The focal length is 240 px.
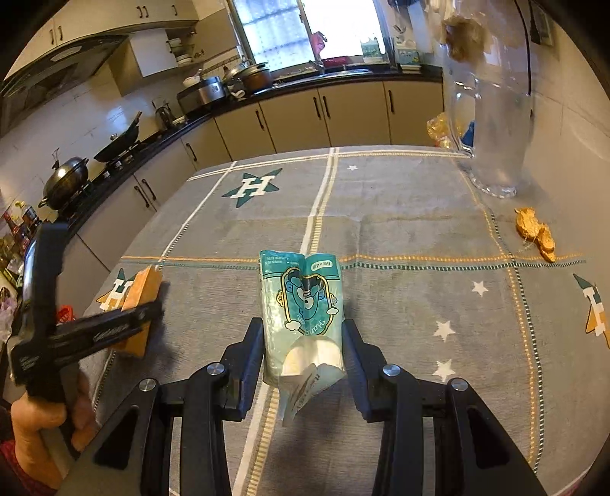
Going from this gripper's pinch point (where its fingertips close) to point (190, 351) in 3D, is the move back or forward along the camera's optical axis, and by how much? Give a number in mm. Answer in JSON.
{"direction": "forward", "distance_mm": 53}

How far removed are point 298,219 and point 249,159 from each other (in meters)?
0.262

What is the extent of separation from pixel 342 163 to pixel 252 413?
0.346 m

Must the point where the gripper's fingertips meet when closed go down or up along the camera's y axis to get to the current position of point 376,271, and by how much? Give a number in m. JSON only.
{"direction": "up", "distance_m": 0.030}

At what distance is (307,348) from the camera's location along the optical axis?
0.106m

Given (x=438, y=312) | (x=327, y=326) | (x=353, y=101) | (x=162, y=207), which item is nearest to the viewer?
(x=327, y=326)

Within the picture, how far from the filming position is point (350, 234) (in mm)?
232

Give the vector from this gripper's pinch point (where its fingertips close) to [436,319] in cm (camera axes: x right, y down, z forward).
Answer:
(10.1, 0.5, 2.2)

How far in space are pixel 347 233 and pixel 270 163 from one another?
25.3 cm

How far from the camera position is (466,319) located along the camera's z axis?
14.2 centimetres

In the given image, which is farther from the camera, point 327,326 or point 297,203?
point 297,203

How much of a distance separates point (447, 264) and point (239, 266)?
0.673ft

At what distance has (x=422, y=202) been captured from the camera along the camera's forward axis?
0.241 m

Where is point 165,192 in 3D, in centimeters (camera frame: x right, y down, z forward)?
(-70.0, -36.9, 102.5)

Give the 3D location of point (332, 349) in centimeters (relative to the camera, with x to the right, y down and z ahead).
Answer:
(1.5, 4.1, 10.6)

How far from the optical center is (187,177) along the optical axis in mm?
1159

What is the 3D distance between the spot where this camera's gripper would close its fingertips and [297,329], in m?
0.018

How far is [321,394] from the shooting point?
13.9 centimetres

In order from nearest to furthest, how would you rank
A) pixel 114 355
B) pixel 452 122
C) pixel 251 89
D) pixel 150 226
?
pixel 114 355 < pixel 452 122 < pixel 150 226 < pixel 251 89

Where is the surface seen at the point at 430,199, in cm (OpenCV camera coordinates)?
(15.4, -7.6, 24.0)

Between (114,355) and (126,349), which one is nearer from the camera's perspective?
(126,349)

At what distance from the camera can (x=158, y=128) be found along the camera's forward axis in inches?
52.95

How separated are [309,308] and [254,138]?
1.528m

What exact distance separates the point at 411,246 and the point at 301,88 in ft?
4.239

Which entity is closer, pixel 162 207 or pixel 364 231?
pixel 364 231

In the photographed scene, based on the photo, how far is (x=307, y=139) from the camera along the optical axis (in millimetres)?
1294

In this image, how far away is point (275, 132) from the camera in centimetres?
130.2
